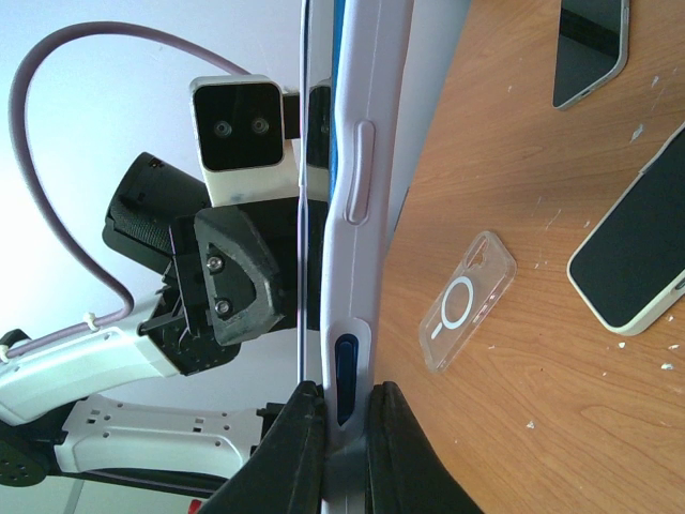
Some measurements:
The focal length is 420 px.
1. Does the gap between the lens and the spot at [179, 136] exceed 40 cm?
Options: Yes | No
Yes
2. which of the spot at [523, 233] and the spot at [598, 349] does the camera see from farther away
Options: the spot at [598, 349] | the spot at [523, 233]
the spot at [523, 233]
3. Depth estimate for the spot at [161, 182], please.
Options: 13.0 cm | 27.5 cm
27.5 cm
